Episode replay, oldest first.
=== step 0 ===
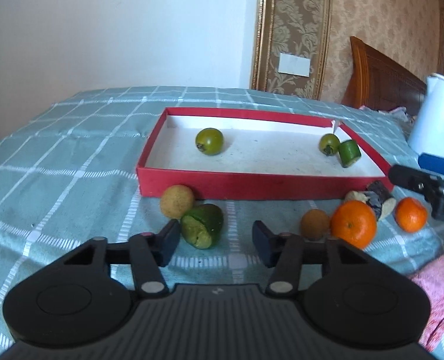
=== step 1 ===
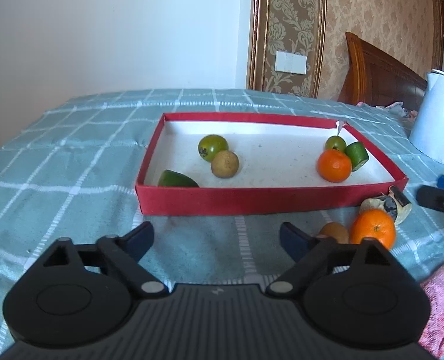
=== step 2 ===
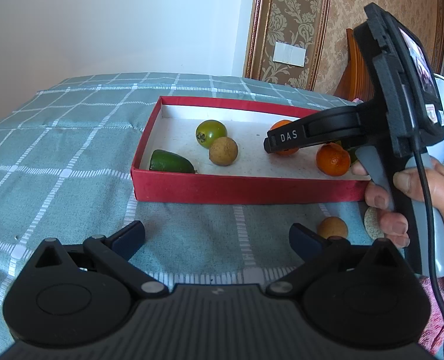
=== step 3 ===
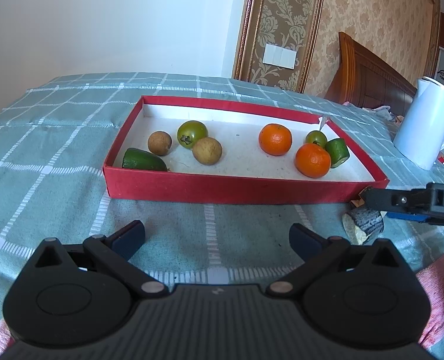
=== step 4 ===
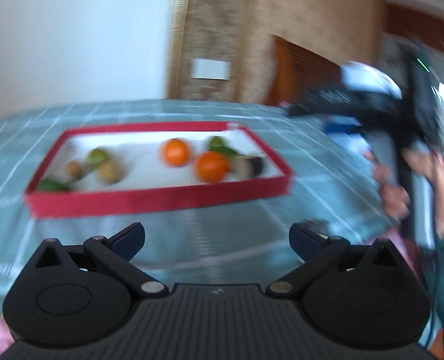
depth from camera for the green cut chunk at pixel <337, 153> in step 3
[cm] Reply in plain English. The estimated depth of the green cut chunk at pixel <337, 153> in step 3 from the camera is 25.8 cm.
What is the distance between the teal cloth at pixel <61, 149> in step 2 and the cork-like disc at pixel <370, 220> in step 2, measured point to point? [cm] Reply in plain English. The distance from the teal cloth at pixel <61, 149> in step 2 to the cork-like disc at pixel <370, 220> in step 2 is 35.8 cm.
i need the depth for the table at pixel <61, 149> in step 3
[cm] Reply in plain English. The table at pixel <61, 149> in step 3 appears at a camera distance of 20.9 cm.
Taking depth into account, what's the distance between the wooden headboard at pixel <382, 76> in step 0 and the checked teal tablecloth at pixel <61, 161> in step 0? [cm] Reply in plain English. The actual distance between the wooden headboard at pixel <382, 76> in step 0 and the checked teal tablecloth at pixel <61, 161> in step 0 is close to 155.5 cm.
